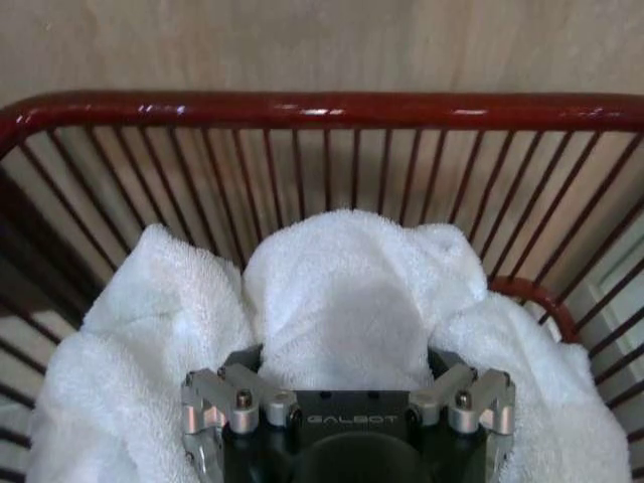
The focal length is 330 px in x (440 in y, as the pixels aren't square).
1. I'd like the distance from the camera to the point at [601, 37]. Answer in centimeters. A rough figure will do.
Around 21 cm.
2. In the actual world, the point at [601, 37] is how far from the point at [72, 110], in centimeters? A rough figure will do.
About 33 cm.
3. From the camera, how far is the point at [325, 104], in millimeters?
Looks like 189 mm.
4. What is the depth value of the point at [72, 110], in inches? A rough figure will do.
I'd say 7 in.
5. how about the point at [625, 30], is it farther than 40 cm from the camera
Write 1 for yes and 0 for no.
0
